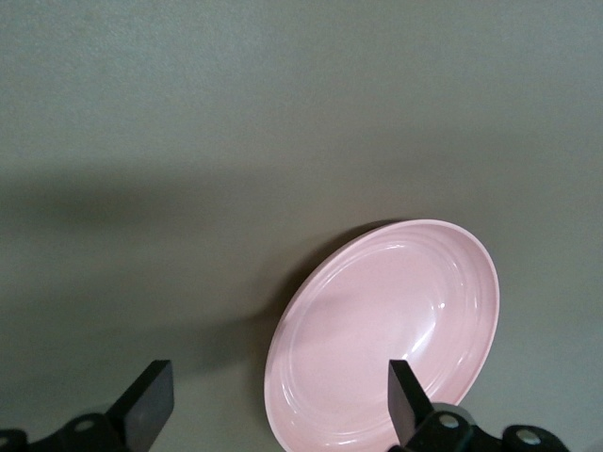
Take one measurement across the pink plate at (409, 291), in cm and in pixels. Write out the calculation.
Physical span ≈ 18.8 cm
Edge pixels: (268, 413), (492, 263)
Span in pixels = √((492 - 268)² + (413 - 263)²) = 270 px
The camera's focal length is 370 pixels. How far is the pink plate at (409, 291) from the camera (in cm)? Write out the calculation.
Depth = focal length · physical span / span in pixels = 370 · 18.8 / 270 = 25.8 cm
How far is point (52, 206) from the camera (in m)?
0.165
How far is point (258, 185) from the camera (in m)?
0.204
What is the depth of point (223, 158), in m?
0.192
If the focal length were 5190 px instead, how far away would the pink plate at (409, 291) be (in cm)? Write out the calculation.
Depth = focal length · physical span / span in pixels = 5190 · 18.8 / 270 = 361.4 cm
